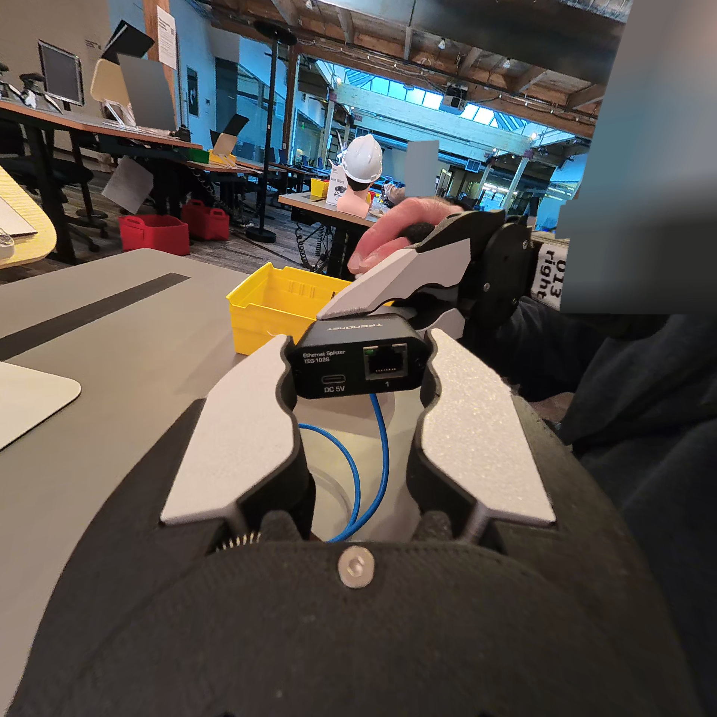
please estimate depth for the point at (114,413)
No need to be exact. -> 35 centimeters
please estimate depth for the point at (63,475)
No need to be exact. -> 28 centimeters
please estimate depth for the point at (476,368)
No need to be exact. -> 10 centimeters
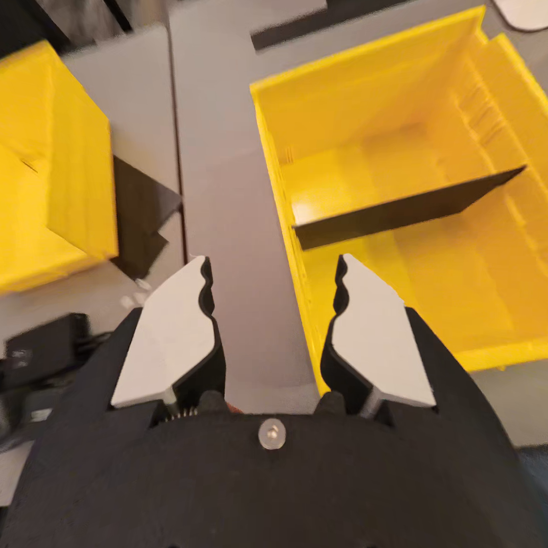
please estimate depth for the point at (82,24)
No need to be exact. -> 163 centimeters
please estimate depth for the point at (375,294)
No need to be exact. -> 9 centimeters
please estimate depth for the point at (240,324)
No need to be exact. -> 28 centimeters
